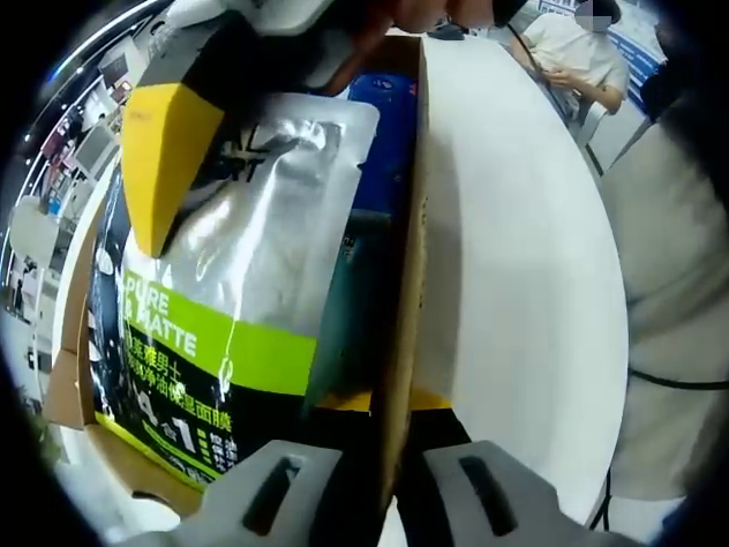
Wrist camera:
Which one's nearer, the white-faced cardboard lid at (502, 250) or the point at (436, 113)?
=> white-faced cardboard lid at (502, 250)
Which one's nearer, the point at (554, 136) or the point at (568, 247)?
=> point at (568, 247)
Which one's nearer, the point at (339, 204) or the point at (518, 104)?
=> point at (339, 204)
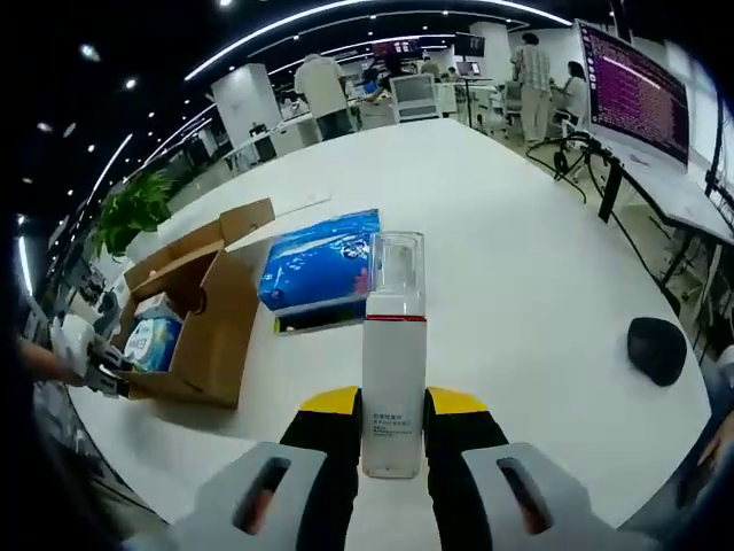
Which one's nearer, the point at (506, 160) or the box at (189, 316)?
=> box at (189, 316)
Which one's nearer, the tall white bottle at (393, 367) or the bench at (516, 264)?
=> tall white bottle
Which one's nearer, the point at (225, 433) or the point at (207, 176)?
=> point at (225, 433)
